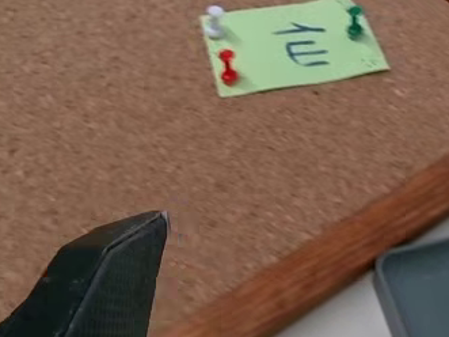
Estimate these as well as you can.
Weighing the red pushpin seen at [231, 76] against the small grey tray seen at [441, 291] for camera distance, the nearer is the small grey tray.
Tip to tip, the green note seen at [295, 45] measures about 78 mm.
